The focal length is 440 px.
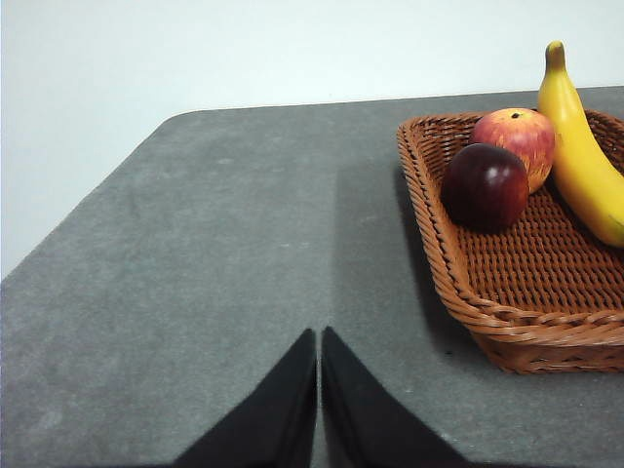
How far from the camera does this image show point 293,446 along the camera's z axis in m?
0.08

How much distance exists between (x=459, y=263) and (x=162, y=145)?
1.591 feet

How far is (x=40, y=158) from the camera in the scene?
29.79 inches

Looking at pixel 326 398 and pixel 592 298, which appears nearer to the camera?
pixel 326 398

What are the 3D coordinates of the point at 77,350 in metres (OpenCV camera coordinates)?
(-0.156, 0.075, 0.287)

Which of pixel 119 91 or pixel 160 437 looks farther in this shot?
pixel 119 91

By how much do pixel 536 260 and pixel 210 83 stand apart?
0.56m

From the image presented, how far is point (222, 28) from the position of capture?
2.135ft

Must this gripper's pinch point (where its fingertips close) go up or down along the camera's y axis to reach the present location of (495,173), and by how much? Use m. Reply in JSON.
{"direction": "up", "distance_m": 0.074}

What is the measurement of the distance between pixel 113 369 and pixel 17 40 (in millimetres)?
632

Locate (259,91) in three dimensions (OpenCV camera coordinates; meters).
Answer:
(-0.093, -0.225, 0.694)

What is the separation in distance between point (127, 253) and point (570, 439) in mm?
338

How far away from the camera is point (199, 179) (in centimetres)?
49.5

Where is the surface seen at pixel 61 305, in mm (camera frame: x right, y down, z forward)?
(-188, 52, 326)

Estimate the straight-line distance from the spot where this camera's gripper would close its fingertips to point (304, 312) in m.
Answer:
0.18

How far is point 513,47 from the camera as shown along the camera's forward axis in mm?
656

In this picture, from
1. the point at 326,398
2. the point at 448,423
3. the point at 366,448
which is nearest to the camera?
the point at 366,448

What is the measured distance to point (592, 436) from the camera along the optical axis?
216 millimetres

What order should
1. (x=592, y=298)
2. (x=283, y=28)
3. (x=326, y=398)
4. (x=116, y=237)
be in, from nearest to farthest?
(x=326, y=398) < (x=592, y=298) < (x=116, y=237) < (x=283, y=28)

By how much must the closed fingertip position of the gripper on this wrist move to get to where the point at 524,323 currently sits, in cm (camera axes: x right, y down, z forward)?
(9.3, 1.1, 8.1)

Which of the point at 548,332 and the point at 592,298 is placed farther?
the point at 592,298

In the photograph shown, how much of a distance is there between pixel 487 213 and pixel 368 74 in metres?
0.42

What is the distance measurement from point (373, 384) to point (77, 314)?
29.2cm

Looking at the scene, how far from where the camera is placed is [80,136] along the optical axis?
2.421ft

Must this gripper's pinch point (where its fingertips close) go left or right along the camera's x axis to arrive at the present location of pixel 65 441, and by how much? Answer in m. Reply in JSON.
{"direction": "left", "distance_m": 0.134}

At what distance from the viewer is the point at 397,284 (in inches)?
12.60

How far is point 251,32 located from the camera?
0.65 meters
